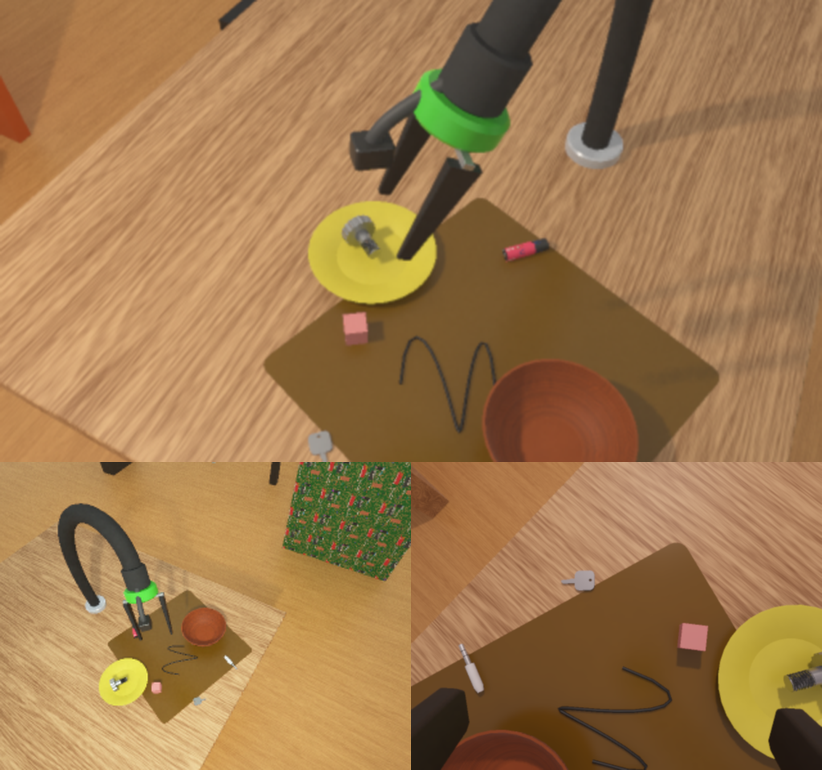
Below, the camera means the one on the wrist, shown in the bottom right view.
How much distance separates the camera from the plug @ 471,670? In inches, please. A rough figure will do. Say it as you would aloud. Fifteen inches
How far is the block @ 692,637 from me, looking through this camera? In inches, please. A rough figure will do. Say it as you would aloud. Fourteen inches
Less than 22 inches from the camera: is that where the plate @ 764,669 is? Yes
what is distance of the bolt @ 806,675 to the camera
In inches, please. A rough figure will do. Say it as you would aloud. Thirteen inches
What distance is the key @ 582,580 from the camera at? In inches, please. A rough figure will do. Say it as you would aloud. Fifteen inches
